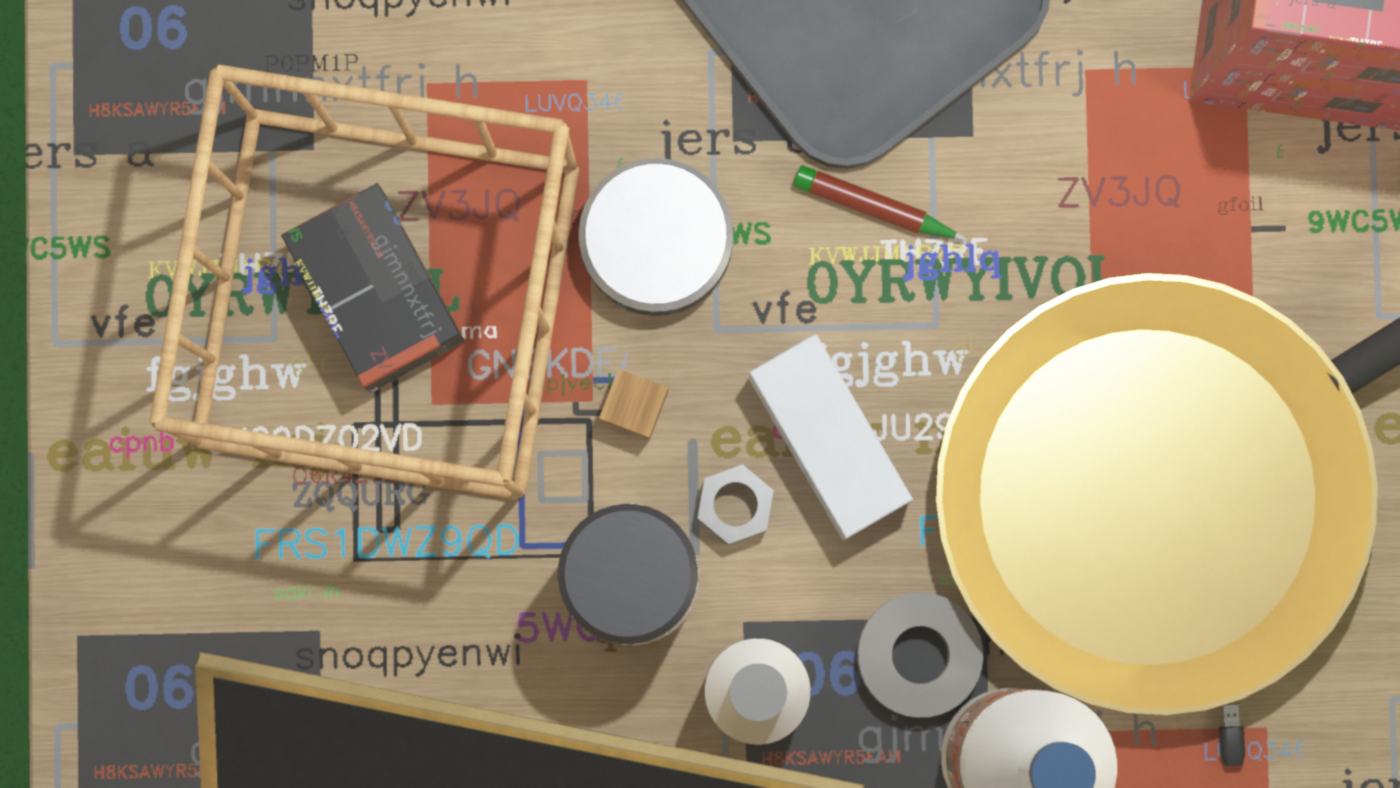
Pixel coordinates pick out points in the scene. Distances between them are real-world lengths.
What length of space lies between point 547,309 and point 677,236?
0.281ft

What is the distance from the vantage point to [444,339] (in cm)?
194.4

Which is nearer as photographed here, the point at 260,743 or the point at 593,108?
the point at 260,743

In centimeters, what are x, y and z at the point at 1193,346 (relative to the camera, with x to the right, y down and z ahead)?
(27.5, -2.6, 198.4)

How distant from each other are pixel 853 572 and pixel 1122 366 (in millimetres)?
189

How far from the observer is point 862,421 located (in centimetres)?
194.2

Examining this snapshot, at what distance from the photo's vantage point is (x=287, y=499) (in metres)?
1.982

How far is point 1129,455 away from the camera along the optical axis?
1979 millimetres

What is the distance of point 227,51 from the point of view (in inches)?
78.79

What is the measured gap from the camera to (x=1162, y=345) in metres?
1.984

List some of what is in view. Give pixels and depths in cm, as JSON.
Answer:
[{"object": "pan", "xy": [1160, 492], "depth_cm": 197.8}, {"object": "block", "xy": [829, 437], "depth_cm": 194.1}]

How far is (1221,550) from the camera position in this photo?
1975 mm

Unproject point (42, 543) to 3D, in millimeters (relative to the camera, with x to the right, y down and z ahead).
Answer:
(-366, 83, 1981)

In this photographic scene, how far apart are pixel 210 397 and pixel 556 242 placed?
8.47 inches

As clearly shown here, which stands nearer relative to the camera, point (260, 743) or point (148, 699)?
point (260, 743)

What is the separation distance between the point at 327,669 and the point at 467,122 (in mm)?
315

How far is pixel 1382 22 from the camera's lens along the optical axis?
1.768 metres

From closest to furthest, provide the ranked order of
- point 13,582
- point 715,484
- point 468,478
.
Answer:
point 468,478, point 715,484, point 13,582
